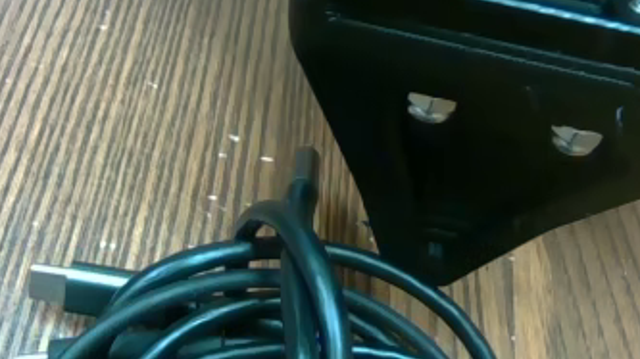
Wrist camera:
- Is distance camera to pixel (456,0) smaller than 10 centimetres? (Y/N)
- Y.
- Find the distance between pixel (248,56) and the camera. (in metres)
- 0.193 metres.
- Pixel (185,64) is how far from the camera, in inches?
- 7.3 inches.
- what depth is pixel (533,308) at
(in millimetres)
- 170 millimetres.
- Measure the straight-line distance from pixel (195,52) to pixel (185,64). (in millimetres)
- 6 millimetres.
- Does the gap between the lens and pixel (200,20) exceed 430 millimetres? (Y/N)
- N.
